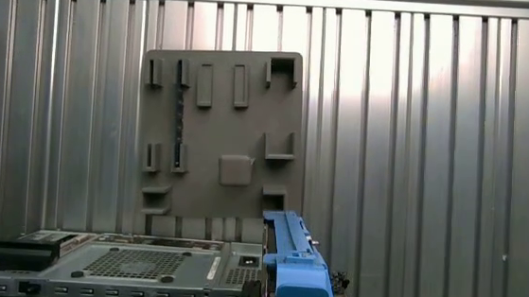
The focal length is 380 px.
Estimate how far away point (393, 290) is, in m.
0.491
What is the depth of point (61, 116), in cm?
49.2
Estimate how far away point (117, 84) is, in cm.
49.4
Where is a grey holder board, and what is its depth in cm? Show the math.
Position in the image: (220, 112)
Opposite edges: (221, 52), (221, 217)
Size in pixels = 217 - 52 = 165 px
True size ~ 21.3 cm
Distance from the camera = focal length * true size / size in pixels = 380 * 21.3 / 165 = 49.1 cm
